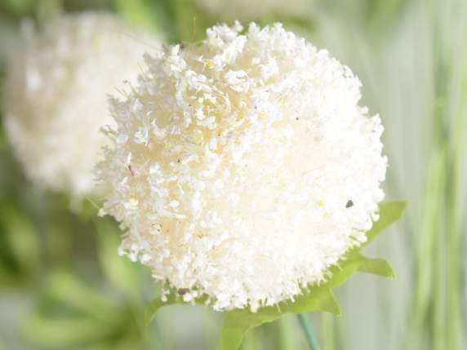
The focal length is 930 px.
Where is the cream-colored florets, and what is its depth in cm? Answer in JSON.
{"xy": [243, 166], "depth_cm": 15.3}
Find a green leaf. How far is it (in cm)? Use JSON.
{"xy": [310, 294], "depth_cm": 16.5}
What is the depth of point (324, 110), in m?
0.154
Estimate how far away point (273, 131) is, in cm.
15.3
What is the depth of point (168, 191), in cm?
15.4
